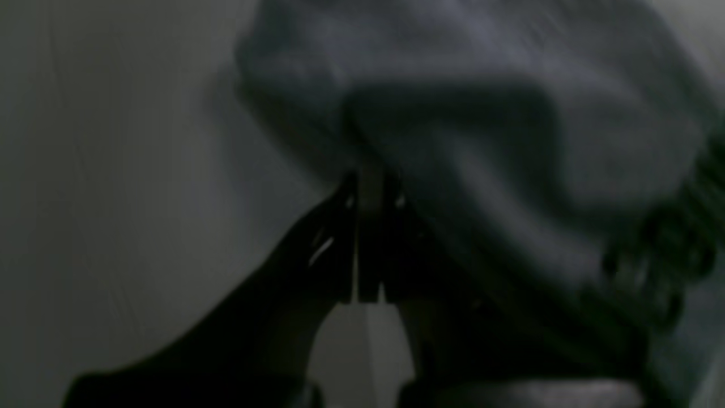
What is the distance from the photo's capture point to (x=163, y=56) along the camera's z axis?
0.145 metres

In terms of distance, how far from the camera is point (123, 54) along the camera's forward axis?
143 millimetres

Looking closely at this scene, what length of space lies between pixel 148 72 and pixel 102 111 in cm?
2.7

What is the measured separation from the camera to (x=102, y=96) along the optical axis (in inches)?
5.50

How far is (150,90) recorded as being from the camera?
143 mm

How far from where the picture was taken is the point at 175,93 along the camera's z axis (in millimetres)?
144

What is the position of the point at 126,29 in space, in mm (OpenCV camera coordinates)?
(-116, -85, 145)

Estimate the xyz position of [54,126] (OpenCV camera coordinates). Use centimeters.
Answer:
(-14.1, -3.6, 13.5)

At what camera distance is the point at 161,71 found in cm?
14.4

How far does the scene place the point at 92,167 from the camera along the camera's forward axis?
0.136m

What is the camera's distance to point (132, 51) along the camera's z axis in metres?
0.144

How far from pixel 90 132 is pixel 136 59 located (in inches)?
1.56
